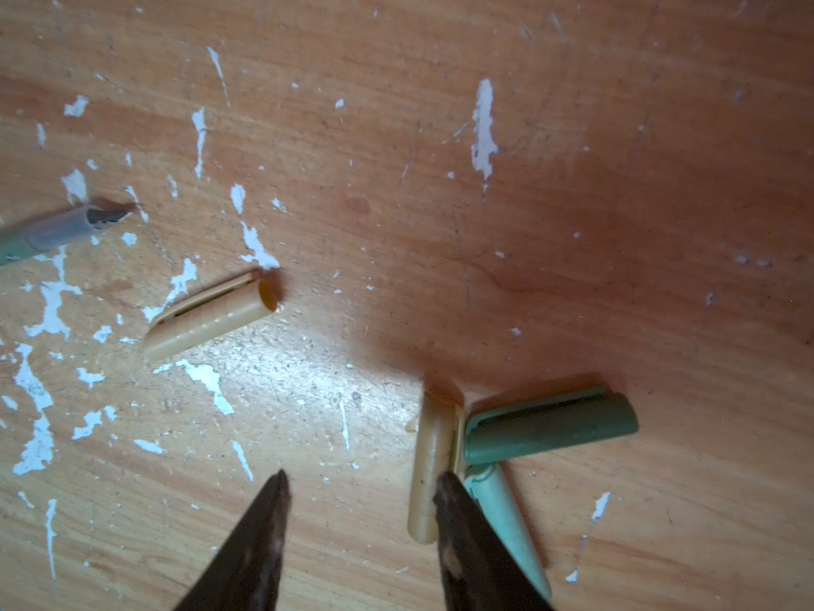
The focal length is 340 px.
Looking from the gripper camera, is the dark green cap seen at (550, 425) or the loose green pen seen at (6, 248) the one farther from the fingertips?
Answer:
loose green pen
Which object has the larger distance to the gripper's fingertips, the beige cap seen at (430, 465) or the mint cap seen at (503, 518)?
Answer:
mint cap
